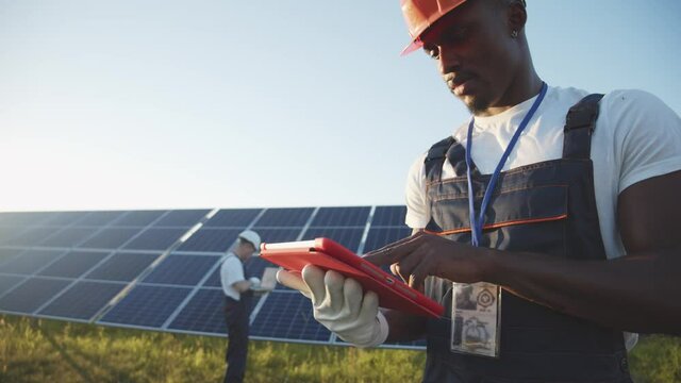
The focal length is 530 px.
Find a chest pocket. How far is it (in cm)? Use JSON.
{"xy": [504, 216], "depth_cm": 70.8}
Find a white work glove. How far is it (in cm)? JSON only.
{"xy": [341, 305], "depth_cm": 71.4}
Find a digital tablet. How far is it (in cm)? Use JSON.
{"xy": [353, 270], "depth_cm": 61.4}
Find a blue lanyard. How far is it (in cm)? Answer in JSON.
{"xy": [496, 173], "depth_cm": 74.7}
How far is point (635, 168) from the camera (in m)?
0.63
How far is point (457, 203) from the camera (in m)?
0.79
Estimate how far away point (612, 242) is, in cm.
65.7
